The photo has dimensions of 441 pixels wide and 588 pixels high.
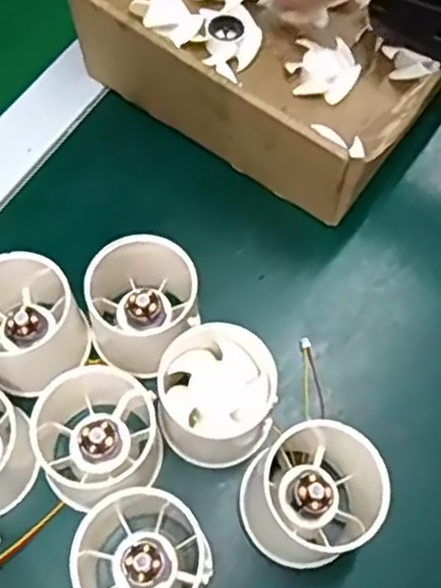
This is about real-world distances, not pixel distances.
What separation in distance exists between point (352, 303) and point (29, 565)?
0.666 feet

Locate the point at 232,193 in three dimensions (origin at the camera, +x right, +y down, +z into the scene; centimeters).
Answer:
(0.7, -5.9, 41.3)

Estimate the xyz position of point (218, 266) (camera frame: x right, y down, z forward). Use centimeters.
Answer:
(-0.1, -1.6, 40.1)

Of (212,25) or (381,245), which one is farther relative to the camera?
(212,25)

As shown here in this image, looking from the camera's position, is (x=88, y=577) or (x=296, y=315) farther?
(x=296, y=315)

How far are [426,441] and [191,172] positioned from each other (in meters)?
0.197

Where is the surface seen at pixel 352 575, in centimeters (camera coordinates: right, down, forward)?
(6.0, 12.7, 33.0)

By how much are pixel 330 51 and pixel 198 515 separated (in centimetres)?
28.1

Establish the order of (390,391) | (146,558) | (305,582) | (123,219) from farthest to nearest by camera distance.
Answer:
(123,219) → (390,391) → (305,582) → (146,558)

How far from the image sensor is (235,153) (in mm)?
406

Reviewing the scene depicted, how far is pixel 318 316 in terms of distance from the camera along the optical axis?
1.254 feet

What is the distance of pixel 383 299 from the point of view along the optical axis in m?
0.387

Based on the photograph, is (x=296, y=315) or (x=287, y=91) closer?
(x=296, y=315)

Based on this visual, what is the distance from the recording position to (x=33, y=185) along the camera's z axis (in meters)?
0.415

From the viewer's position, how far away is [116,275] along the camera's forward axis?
370 mm

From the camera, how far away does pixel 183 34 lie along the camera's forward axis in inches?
17.06

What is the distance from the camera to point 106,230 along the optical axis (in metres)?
0.409

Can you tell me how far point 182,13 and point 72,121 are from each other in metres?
0.098

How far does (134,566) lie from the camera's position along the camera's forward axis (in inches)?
11.63

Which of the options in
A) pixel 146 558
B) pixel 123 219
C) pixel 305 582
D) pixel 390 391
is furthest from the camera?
pixel 123 219

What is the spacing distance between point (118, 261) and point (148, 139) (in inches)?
3.77

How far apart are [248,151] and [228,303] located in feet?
0.279

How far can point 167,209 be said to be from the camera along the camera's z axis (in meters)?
0.414
